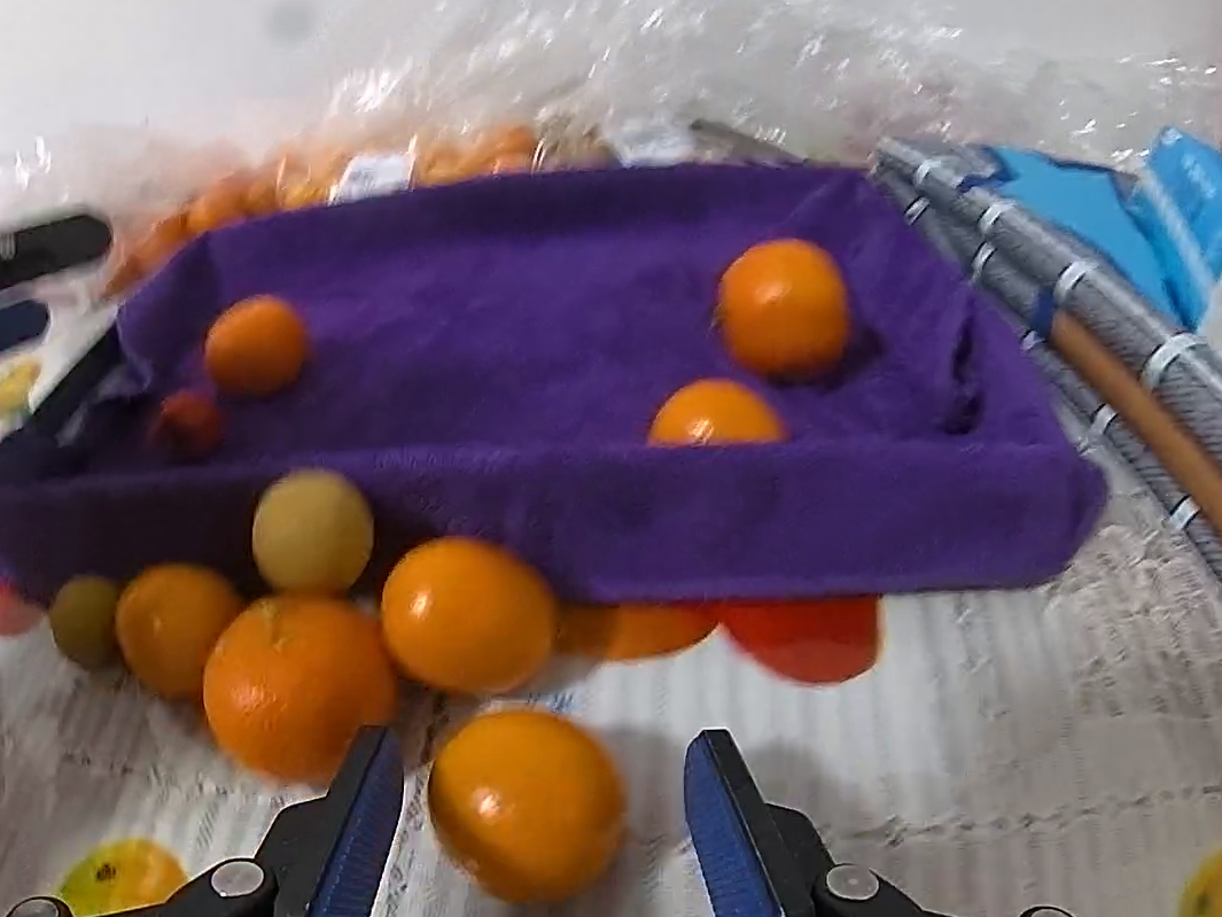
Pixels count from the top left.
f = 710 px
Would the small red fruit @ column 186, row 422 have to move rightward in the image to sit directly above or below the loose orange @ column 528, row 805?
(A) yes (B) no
A
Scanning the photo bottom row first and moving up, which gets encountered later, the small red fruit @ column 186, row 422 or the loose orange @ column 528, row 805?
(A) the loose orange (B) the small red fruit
B
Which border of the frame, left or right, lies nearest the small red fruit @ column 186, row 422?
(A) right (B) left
B
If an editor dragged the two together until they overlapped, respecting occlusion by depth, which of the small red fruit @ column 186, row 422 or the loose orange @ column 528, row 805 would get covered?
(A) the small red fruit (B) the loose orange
A
